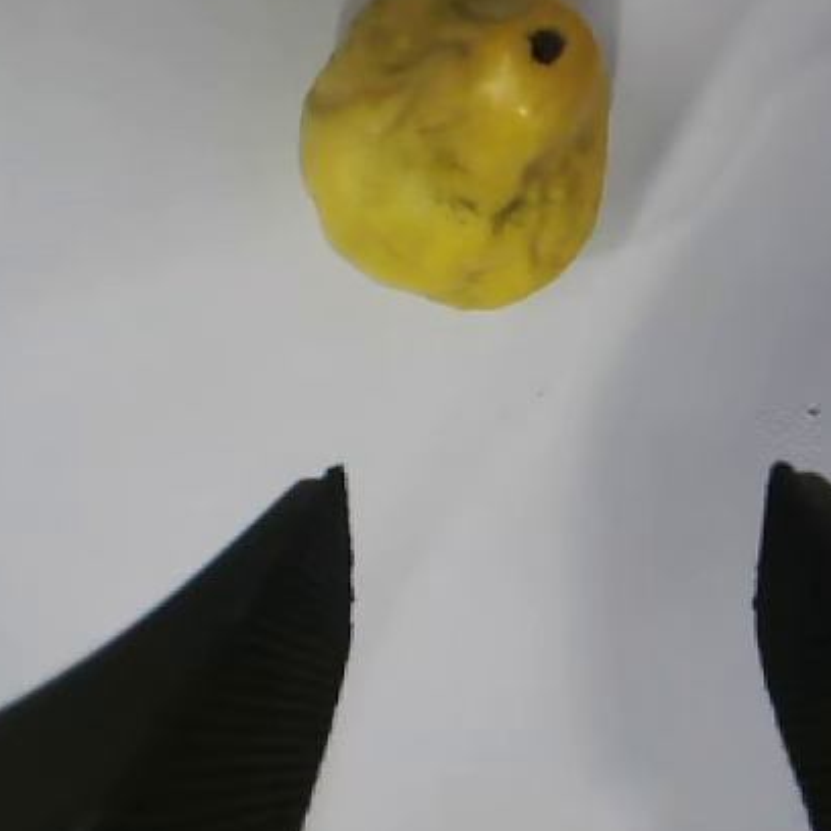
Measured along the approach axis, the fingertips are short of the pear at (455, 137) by 8cm.
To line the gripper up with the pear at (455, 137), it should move 2cm left and 3cm up.
